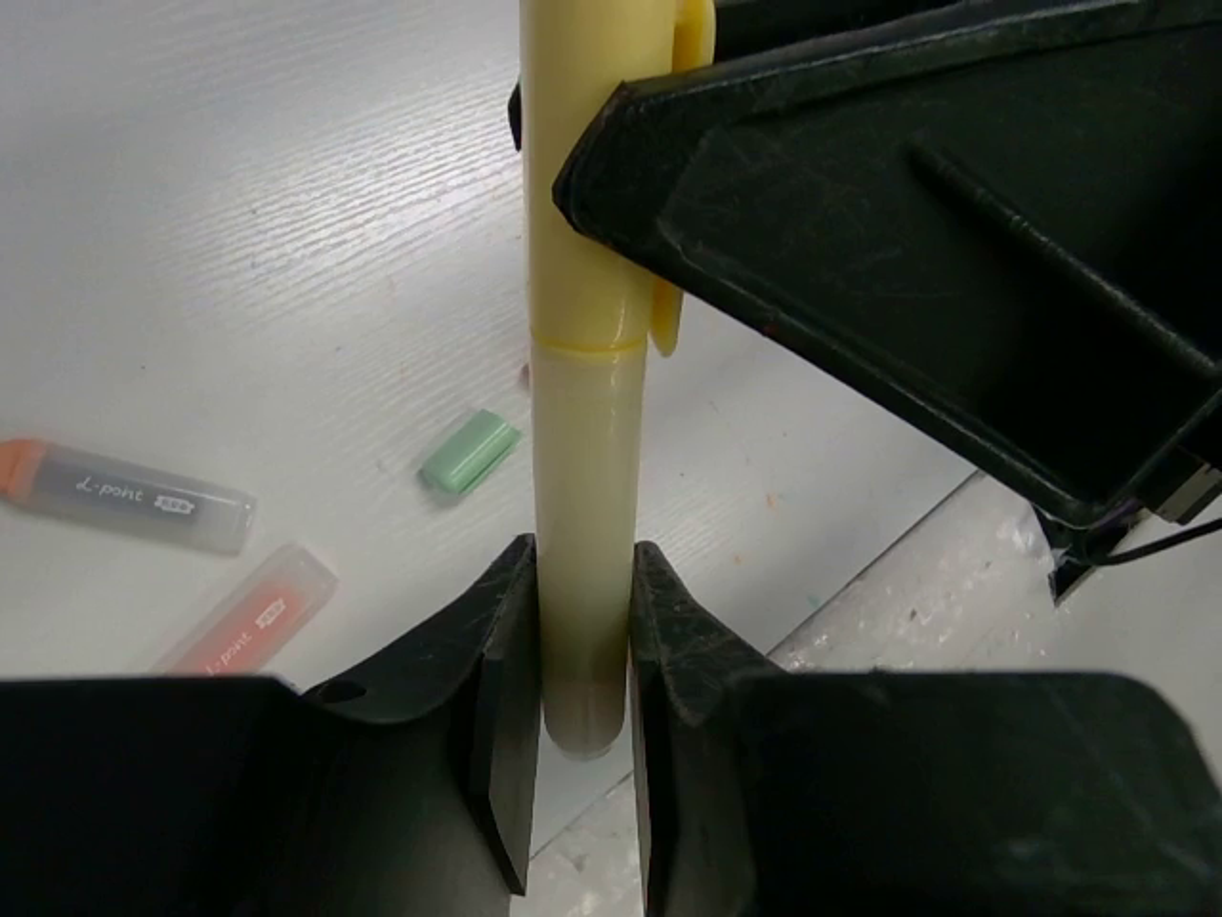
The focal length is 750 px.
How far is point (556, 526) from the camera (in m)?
0.102
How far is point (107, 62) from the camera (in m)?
0.287
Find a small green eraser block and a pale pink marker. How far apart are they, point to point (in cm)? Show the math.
Small green eraser block: pixel (468, 451), depth ≈ 32.4 cm
Pale pink marker: pixel (251, 606), depth ≈ 29.2 cm
Offset in the image plane ≈ 10.1 cm
Depth offset = 32.4 − 29.2 = 3.2 cm
Straight-line distance = √(offset in the image plane² + depth offset²) = √(10.1² + 3.2²) = 10.6 cm
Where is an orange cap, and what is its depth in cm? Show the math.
Location: (18, 469)
Edges: (22, 440), (22, 499)
Apparent span = 499 − 440 = 59 px
Actual span ≈ 2.2 cm
Depth = focal length × actual span / apparent span = 750 × 2.2 / 59 = 28.0 cm
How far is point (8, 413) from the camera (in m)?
0.270
